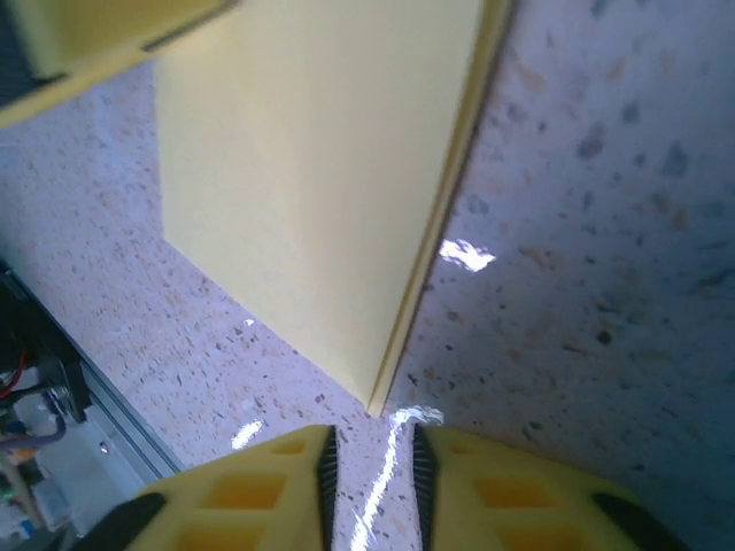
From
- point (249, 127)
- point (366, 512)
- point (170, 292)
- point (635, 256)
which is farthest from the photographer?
point (170, 292)

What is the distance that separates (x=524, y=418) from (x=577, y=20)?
62 mm

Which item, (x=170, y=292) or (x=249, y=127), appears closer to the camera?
(x=249, y=127)

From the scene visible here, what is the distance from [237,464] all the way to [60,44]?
7.0 centimetres

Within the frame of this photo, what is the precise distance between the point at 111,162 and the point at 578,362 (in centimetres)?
15.9

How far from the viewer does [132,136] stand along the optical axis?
0.140 meters

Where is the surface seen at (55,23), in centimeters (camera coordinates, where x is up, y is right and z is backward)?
(3.8, -4.7, -6.6)

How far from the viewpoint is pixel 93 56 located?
0.072 metres

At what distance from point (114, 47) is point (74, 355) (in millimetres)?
285

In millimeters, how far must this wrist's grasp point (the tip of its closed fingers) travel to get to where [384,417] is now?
13

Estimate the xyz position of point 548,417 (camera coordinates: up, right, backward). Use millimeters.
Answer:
(-23, 31, -76)

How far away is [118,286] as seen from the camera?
0.643ft

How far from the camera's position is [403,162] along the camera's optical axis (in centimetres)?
7.8

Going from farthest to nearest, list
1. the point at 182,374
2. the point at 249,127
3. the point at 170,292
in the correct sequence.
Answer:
the point at 182,374
the point at 170,292
the point at 249,127

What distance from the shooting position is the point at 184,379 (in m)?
0.182

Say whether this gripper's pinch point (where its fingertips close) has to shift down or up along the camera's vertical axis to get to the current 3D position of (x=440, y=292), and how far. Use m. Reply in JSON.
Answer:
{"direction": "up", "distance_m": 0.032}

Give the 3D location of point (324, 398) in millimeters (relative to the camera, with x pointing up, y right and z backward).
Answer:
(-32, -12, -120)

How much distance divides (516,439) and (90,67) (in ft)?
0.329

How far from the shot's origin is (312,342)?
114mm

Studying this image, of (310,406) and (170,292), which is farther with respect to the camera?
(170,292)

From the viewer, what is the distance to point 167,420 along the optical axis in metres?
0.216

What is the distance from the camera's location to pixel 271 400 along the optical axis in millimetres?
139

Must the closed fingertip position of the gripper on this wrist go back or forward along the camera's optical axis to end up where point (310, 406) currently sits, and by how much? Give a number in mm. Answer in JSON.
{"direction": "forward", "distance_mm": 32}

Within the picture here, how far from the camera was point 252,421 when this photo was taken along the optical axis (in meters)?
0.154

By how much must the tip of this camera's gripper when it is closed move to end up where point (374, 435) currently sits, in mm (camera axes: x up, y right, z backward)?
(-4, 0, -17)

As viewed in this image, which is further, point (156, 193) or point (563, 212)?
point (156, 193)
